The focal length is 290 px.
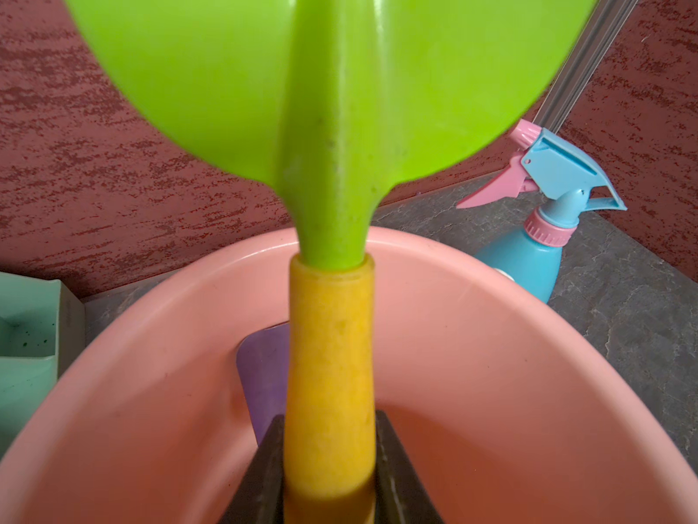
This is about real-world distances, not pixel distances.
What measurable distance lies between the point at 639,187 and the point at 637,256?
0.106 meters

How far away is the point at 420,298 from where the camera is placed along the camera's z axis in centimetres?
16.2

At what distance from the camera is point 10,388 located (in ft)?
0.706

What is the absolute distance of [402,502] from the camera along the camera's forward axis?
2.43 inches

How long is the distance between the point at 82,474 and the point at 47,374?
0.674 ft

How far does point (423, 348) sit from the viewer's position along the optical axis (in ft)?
0.575

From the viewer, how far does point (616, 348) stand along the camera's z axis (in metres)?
0.352

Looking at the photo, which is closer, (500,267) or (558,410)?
(558,410)

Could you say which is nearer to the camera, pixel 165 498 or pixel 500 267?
pixel 165 498

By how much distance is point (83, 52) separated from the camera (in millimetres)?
198

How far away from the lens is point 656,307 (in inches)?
15.64

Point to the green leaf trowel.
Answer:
(330,114)

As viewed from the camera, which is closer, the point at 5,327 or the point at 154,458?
the point at 154,458

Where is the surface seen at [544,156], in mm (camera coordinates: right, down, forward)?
(129, -66, 205)

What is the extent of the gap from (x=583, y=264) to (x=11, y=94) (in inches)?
24.50

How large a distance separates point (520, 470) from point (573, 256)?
390 millimetres

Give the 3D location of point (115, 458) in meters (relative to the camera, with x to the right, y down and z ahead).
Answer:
(-0.089, 0.070, 0.106)

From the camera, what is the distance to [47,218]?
0.836 ft
